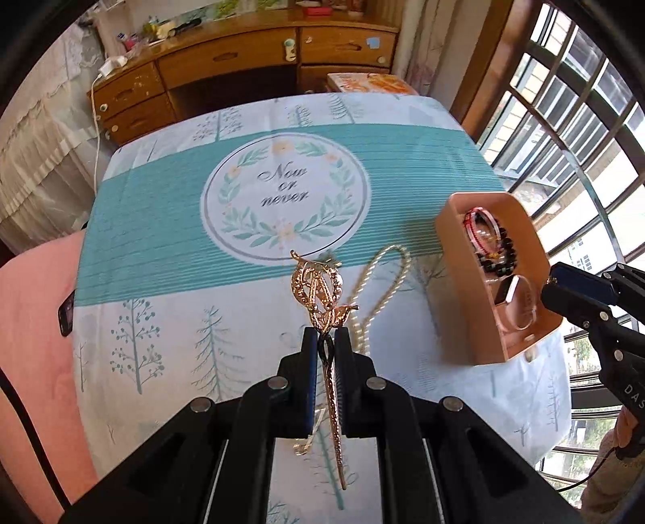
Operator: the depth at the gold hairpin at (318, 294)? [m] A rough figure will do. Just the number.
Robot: 0.13
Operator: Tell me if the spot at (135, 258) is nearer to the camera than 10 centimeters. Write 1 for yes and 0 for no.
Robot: 0
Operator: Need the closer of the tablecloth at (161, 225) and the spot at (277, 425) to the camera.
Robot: spot at (277, 425)
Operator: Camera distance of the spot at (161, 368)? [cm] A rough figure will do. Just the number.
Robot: 20
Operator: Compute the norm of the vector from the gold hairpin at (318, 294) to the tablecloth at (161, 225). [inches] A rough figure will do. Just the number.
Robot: 10
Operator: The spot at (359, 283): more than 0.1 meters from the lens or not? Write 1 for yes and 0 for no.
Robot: 1
